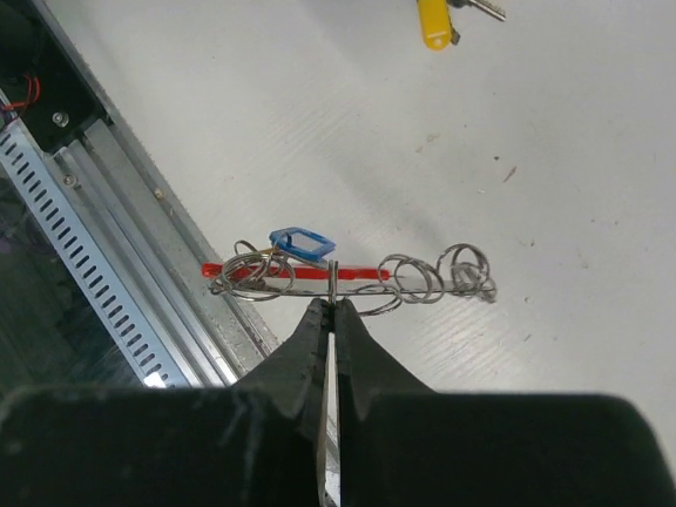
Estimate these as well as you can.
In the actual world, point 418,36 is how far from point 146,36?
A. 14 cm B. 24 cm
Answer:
B.
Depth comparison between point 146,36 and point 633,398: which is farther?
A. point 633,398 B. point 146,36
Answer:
B.
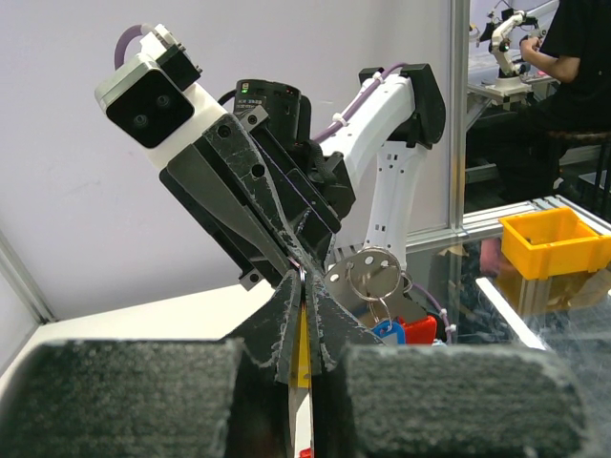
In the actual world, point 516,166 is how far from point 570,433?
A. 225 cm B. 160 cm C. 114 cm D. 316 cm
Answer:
A.
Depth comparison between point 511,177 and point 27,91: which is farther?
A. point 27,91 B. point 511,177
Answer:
B.
